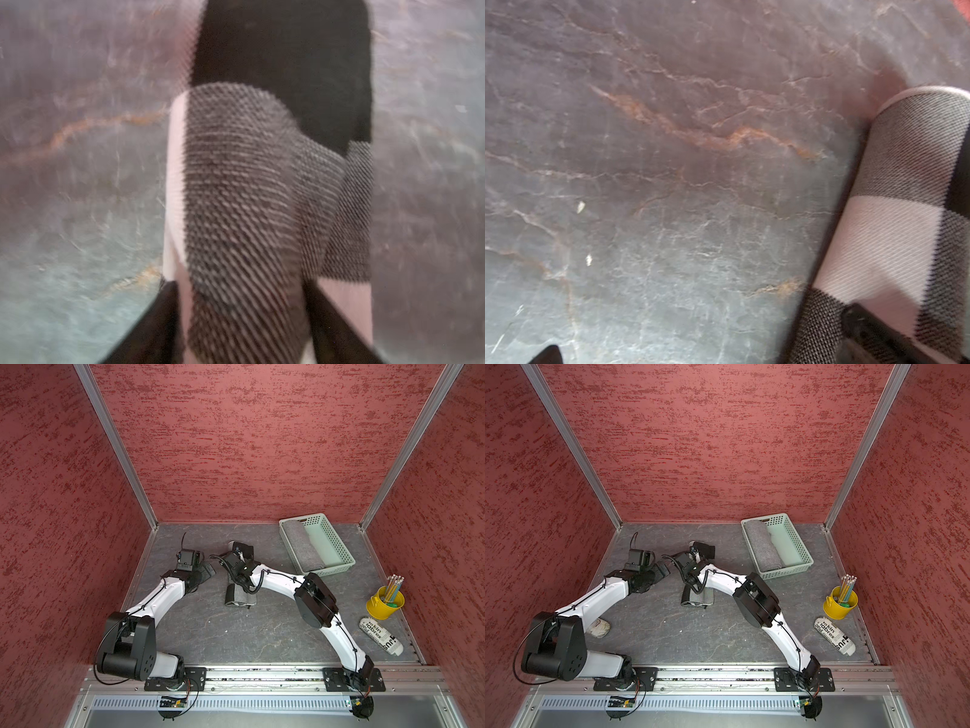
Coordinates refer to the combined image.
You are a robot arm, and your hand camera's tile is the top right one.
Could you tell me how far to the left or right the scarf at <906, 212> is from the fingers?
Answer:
14.0 cm right
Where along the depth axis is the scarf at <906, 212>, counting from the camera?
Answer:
roughly 18.8 cm
